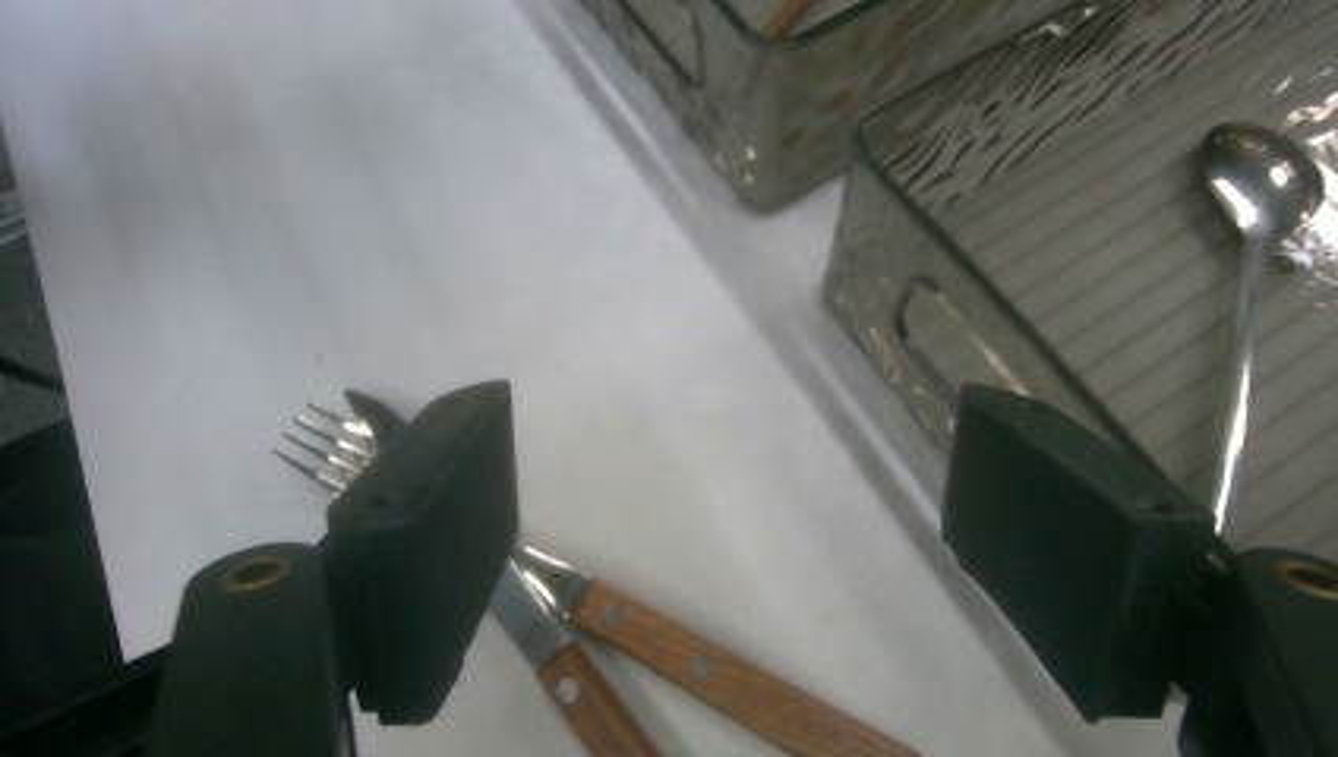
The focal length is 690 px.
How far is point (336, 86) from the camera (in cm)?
28.0
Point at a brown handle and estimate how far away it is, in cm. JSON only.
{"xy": [793, 717], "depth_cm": 17.6}
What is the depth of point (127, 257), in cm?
25.7
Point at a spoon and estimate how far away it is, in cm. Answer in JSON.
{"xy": [1260, 171], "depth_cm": 22.8}
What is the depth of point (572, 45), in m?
0.278
